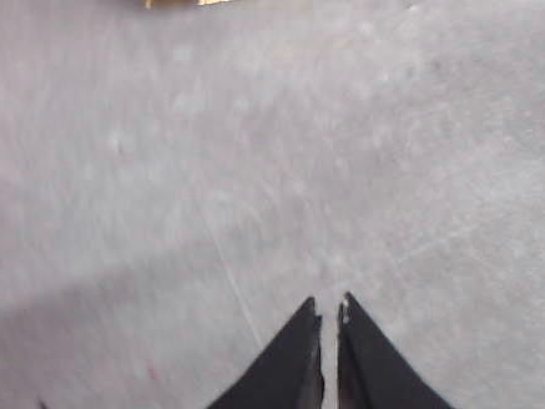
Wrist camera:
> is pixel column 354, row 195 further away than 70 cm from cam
Nope.
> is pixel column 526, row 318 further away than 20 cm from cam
Yep.
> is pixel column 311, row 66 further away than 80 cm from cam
Nope.
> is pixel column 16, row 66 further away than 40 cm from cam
Nope.
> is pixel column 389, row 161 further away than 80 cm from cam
Nope.
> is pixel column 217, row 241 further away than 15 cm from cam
Yep.
